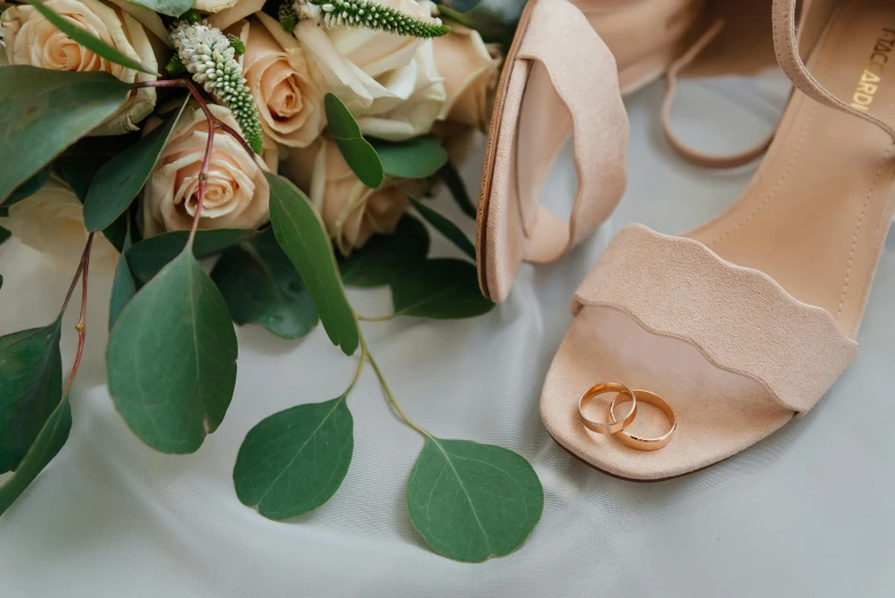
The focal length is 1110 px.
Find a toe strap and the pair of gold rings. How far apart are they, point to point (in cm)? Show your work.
Toe strap: at (721, 312), depth ≈ 37.8 cm
Pair of gold rings: at (628, 417), depth ≈ 37.7 cm
Gap in the image plane ≈ 4.8 cm
Depth gap = 37.8 - 37.7 = 0.1 cm
Total distance = √(gap in the image plane² + depth gap²) = √(4.8² + 0.1²) = 4.8 cm
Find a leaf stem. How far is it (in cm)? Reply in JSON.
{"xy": [84, 313], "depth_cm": 35.3}
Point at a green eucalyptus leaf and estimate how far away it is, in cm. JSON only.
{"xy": [174, 357], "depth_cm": 32.6}
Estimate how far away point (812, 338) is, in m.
0.378
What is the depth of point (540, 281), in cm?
43.9
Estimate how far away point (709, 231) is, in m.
0.443
